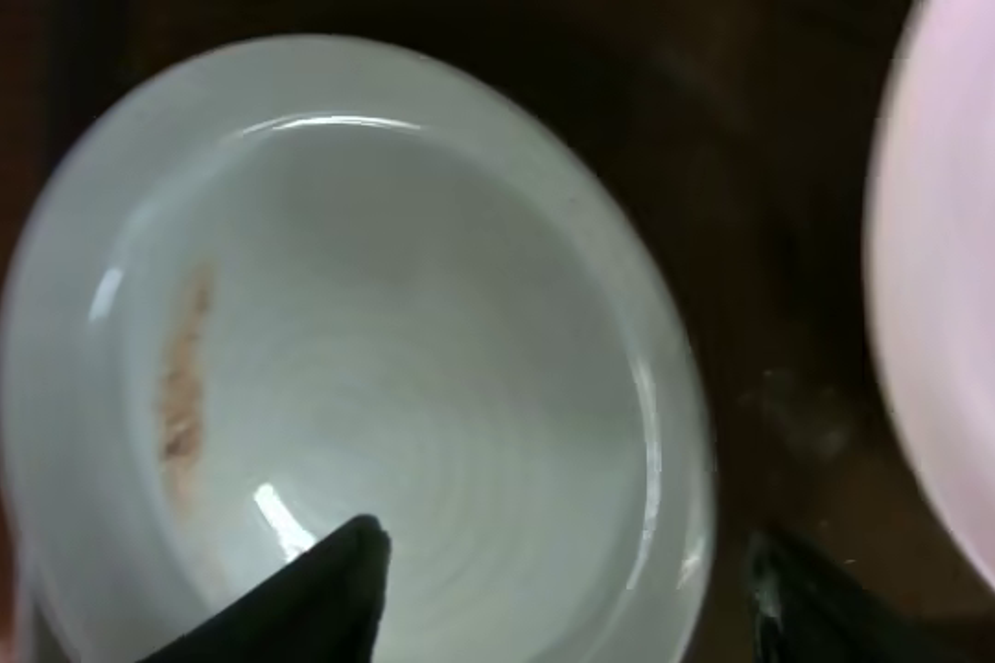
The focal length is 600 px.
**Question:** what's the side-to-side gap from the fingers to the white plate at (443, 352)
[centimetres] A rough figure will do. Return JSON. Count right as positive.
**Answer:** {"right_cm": -3}

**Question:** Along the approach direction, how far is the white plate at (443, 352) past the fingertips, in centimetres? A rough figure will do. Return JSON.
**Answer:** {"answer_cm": 6}

